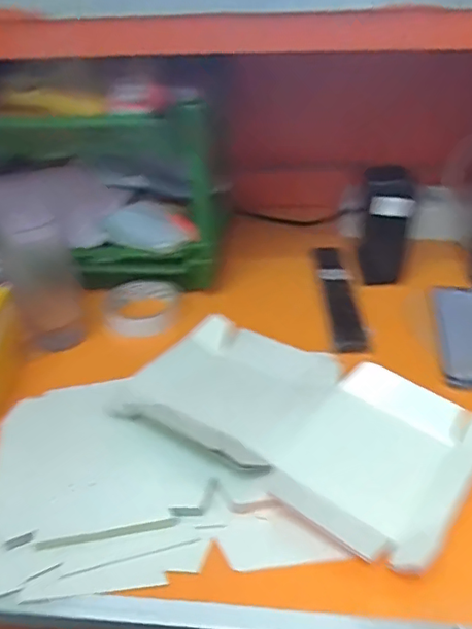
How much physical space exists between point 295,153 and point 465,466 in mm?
493

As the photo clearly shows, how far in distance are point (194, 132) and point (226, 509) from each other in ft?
1.47

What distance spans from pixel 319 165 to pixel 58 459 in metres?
0.55

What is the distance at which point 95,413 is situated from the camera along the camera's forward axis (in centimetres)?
53.9

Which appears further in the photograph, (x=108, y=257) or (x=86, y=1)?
(x=108, y=257)

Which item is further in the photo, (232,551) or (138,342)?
(138,342)

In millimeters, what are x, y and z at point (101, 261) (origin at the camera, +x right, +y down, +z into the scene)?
(-154, -56, 687)

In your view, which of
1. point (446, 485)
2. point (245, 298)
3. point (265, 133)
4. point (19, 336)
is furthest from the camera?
point (265, 133)

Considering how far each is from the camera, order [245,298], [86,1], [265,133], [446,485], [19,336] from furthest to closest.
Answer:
1. [265,133]
2. [245,298]
3. [19,336]
4. [86,1]
5. [446,485]

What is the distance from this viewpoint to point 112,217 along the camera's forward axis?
0.72 m

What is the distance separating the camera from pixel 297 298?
2.284 ft

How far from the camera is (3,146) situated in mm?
650

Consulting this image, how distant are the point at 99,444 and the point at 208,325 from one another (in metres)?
0.18

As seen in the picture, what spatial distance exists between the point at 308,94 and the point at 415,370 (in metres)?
0.37

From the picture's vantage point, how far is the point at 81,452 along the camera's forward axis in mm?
503

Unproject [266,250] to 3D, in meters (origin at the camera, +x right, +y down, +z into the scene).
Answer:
(0.040, -0.078, 0.775)

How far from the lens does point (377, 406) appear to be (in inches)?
20.48

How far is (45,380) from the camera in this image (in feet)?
2.06

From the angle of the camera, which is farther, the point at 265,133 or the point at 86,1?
the point at 265,133

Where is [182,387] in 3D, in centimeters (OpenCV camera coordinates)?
(-5.4, 7.8, 59.0)

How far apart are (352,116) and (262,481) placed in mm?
542

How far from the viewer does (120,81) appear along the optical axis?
620 millimetres

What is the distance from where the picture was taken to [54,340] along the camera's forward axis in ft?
2.11
